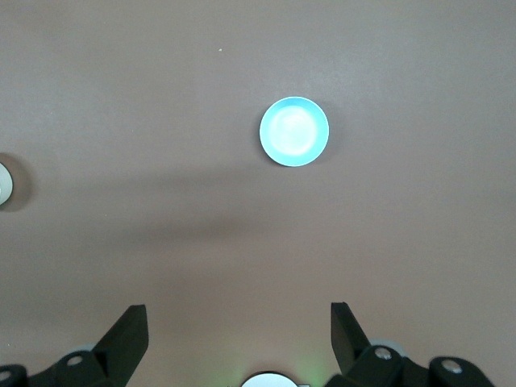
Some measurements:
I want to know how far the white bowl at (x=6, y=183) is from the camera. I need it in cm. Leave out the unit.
60.8
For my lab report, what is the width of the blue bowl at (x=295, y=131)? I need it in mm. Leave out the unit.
126
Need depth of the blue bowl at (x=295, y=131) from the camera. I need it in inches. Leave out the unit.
23.0
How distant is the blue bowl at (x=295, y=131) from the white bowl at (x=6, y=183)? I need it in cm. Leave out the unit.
57.5
